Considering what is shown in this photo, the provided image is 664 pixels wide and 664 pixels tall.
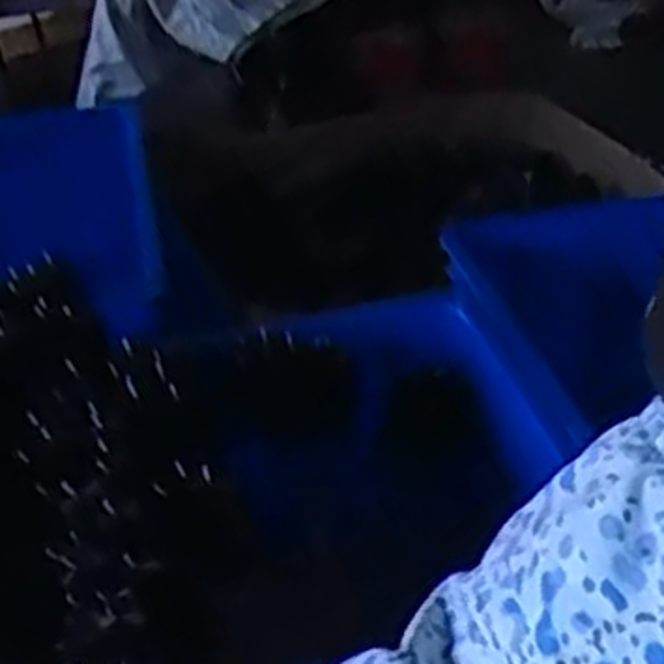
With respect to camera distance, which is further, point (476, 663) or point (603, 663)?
point (476, 663)

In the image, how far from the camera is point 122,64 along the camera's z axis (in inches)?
64.88

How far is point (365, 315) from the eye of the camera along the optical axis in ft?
3.336

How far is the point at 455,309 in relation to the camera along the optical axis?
1.039 metres

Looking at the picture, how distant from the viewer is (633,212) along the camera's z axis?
120.8 cm

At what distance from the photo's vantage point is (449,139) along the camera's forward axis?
63.51 inches

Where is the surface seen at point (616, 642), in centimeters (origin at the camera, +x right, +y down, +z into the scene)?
(5.7, 6.3, 24.6)

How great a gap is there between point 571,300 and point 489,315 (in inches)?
6.70

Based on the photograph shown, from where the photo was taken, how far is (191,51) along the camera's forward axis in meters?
1.702

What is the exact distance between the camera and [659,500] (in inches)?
9.81

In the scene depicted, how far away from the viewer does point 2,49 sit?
1708 mm

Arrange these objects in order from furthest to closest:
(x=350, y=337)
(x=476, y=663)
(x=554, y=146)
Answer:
(x=554, y=146) → (x=350, y=337) → (x=476, y=663)

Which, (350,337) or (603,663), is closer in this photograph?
(603,663)

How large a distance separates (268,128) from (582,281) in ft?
2.054

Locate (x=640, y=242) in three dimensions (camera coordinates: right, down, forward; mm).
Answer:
(313, -91, 1231)

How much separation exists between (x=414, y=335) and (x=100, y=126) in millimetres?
798

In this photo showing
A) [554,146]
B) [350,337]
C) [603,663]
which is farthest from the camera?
[554,146]

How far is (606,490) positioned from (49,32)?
5.388 ft

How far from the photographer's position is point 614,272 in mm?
1211

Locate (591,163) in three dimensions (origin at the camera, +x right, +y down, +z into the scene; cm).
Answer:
(35.5, -23.0, 166.1)

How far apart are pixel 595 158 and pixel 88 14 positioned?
0.730 metres

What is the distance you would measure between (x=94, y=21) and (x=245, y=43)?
0.225 metres
